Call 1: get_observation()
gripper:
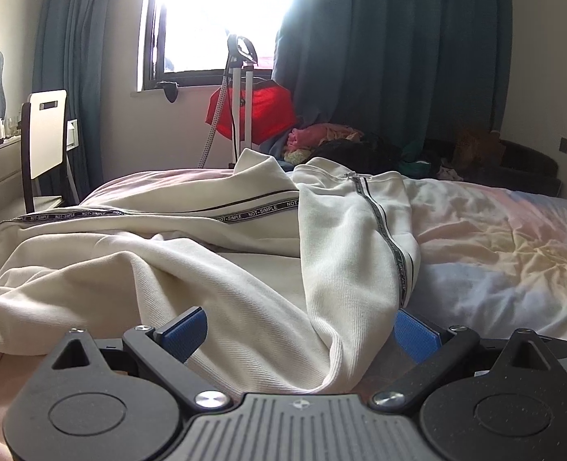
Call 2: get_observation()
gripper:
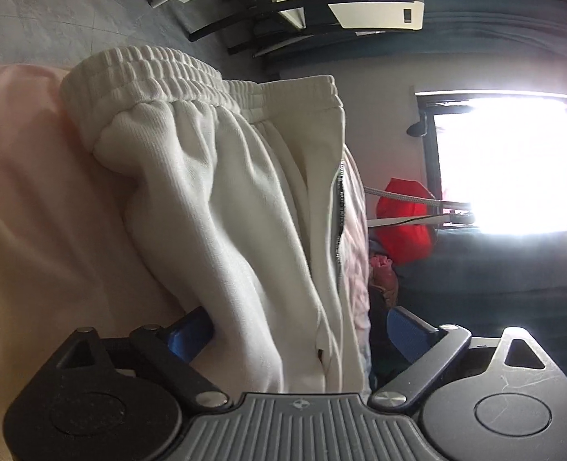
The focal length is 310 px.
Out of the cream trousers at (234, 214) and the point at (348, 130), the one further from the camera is the point at (348, 130).
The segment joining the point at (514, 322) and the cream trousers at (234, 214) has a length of 2.0 meters.
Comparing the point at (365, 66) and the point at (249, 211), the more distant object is the point at (365, 66).
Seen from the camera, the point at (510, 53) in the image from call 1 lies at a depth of 1.4 meters.
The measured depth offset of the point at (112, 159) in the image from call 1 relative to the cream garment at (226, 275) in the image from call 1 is 1.4 meters.
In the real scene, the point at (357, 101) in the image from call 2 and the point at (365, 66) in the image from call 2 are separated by 0.2 meters, point to point.
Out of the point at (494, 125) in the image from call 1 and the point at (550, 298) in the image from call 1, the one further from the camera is the point at (494, 125) in the image from call 1.
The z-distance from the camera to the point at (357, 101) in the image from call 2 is 1.6 meters.
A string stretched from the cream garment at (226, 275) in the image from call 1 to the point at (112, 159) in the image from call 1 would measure 1.8 meters.
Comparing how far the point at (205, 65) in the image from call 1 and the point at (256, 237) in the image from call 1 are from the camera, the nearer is the point at (256, 237) in the image from call 1.
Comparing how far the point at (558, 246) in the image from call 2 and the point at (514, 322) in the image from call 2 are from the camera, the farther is the point at (514, 322) in the image from call 2.
